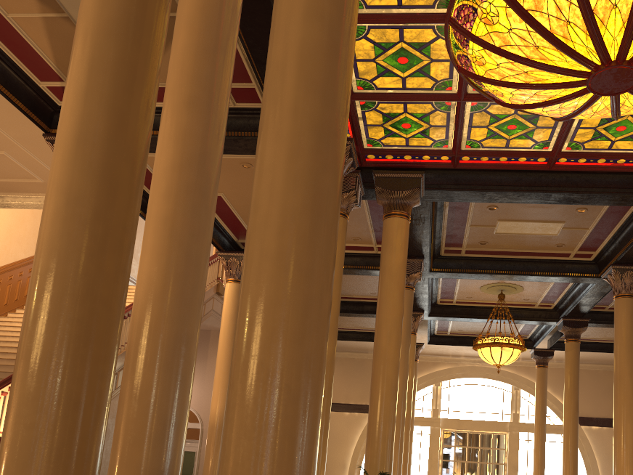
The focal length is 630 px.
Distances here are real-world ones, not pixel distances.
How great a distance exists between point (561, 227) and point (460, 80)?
14.8ft

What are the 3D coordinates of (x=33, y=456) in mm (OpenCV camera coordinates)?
(-978, 761, 2194)

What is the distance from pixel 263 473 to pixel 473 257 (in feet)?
34.5

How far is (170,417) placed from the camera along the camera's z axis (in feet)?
10.1

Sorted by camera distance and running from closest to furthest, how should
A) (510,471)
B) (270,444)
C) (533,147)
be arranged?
1. (270,444)
2. (533,147)
3. (510,471)

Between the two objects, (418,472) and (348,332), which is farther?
(418,472)

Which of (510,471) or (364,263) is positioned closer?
(364,263)

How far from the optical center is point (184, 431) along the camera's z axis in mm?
3132

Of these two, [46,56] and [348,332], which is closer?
[46,56]

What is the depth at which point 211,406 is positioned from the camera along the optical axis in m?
11.4

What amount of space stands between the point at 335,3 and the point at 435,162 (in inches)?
243

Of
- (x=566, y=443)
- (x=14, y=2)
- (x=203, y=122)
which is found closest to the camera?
(x=203, y=122)

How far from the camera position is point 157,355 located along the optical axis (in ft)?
10.3

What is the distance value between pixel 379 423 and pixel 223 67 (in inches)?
197

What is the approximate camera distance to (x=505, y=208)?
9841 millimetres

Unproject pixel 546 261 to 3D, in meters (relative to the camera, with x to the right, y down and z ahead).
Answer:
(4.38, 0.44, 11.80)

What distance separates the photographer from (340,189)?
2.51 m

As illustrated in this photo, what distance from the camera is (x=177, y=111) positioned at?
141 inches

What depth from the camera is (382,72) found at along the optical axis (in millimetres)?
6936

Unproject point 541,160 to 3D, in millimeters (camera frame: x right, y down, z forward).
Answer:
(2927, -996, 8302)

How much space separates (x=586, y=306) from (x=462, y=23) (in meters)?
9.68

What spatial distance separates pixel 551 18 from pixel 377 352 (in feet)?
13.6

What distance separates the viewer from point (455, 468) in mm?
21821
